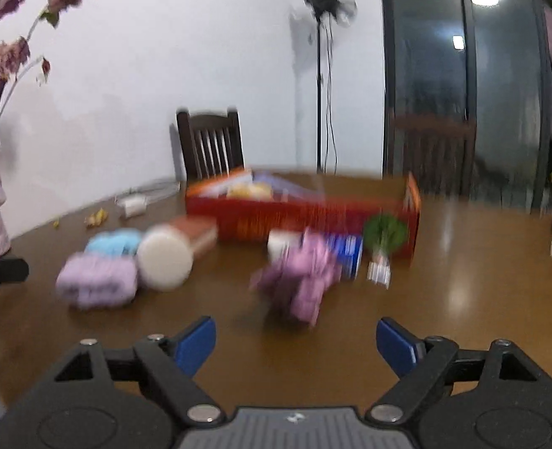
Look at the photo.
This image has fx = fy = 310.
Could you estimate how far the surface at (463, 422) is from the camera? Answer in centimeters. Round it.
Depth: 4 cm.

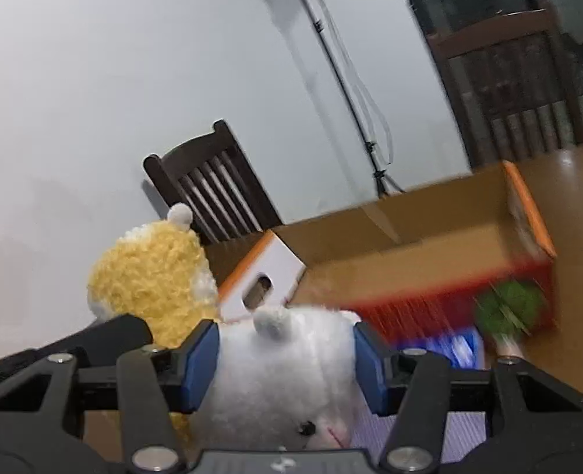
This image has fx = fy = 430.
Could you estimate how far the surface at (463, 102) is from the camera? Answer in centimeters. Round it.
Depth: 126 cm.

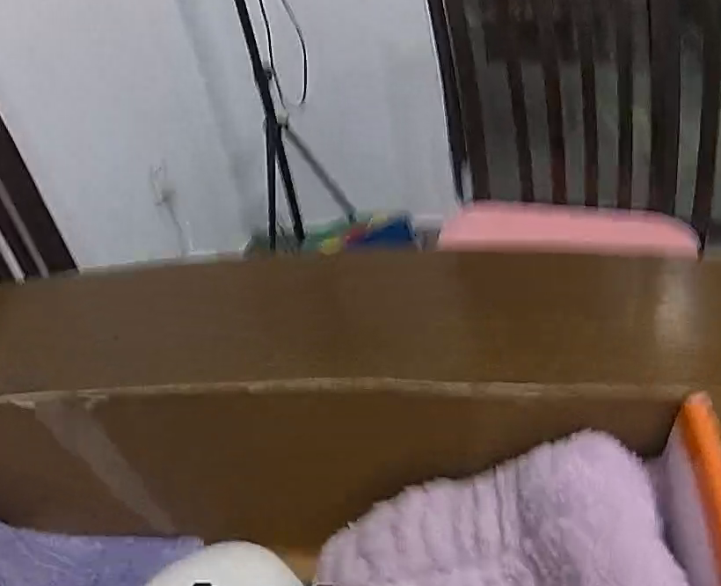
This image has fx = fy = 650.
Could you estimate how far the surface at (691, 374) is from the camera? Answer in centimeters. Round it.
Depth: 26 cm.

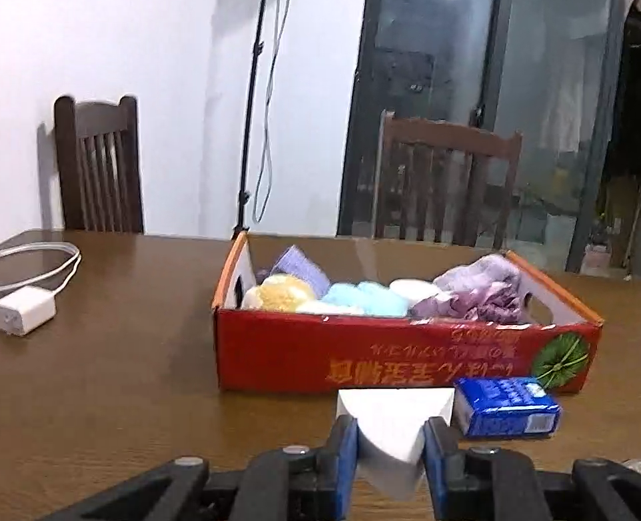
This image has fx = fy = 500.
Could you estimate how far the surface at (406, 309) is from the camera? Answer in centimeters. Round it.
Depth: 51 cm.

